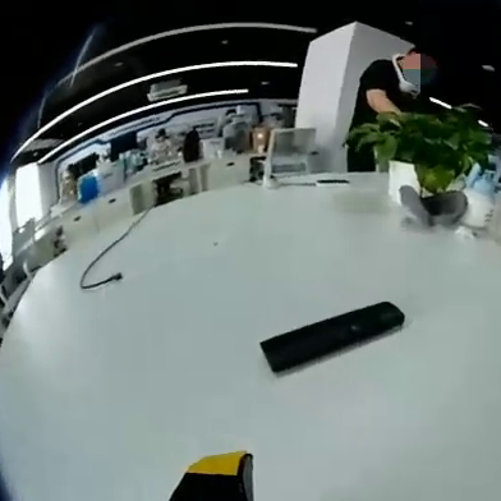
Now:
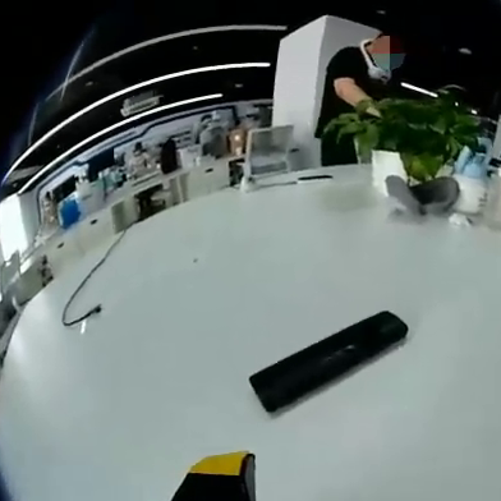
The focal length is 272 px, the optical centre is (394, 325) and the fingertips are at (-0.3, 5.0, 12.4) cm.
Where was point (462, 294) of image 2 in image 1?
[459, 296]
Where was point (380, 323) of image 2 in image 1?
[380, 311]
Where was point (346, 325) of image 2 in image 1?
[350, 310]
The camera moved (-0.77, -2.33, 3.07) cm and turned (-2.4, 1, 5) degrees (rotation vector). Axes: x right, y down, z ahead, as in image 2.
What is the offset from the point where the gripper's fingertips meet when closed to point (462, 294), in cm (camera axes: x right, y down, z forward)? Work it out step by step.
Match in image 1: (459, 296)
Lens distortion: small
Corrected for the turn = (459, 296) rotated by (2.4, -1, -5) degrees = (451, 279)
Parallax in y = 279 - 294 = -15 px
Pixels from centre = 279 - 325 = -46 px
Depth = (focal length * move down - pixels from centre * move ahead) / parallax = (272 * (-2.33) - (-46) * 3.07) / (-15) = (-633.76 - (-141.22)) / (-15) = -492.54 / (-15) = 32.8 cm
Right of the camera ≈ 8.4 cm
Down from the camera ≈ -3.9 cm
Offset = (right, down, depth) - fingertips = (8.4, -3.9, 32.8) - (-0.3, 5.0, 12.4) = (8.7, -8.9, 20.4) cm
Would the fingertips close on that exact spot? no
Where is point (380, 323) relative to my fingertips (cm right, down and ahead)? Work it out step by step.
Match in image 1: (380, 311)
Lens distortion: small
Corrected for the turn = (380, 311) rotated by (2.4, -1, -5) degrees = (374, 301)
Parallax in y = 301 - 323 = -22 px
Pixels from centre = 301 - 325 = -24 px
Depth = (focal length * move down - pixels from centre * move ahead) / parallax = (272 * (-2.33) - (-24) * 3.07) / (-22) = (-633.76 - (-73.68)) / (-22) = -560.08 / (-22) = 25.5 cm
Right of the camera = (x - centre x) * depth / focal length = (380 - 394) * 25.5 / 272 = -1.3 cm
Down from the camera = (y - centre y) * depth / focal length = (323 - 325) * 25.5 / 272 = -0.2 cm
Offset = (right, down, depth) - fingertips = (-1.3, -0.2, 25.5) - (-0.3, 5.0, 12.4) = (-1.0, -5.2, 13.1) cm
Would the fingertips close on that exact spot? no
